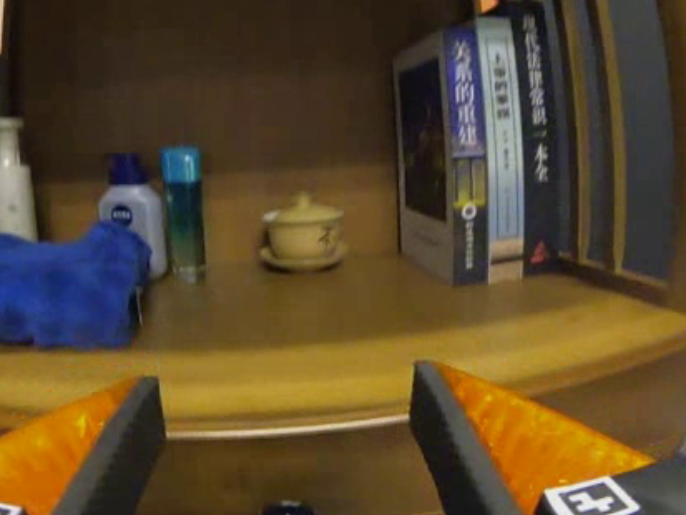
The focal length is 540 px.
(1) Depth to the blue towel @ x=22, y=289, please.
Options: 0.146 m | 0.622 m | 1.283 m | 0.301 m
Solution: 0.301 m
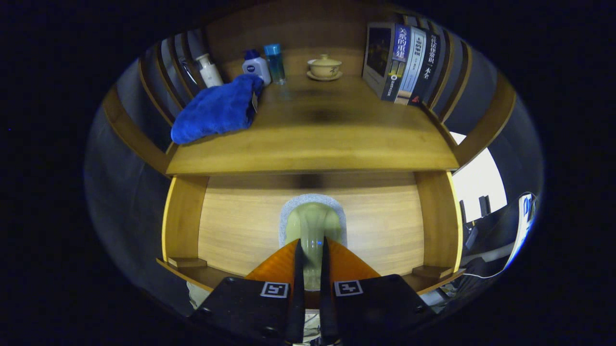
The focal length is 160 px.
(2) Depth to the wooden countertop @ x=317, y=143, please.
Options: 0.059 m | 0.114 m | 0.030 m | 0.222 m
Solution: 0.222 m
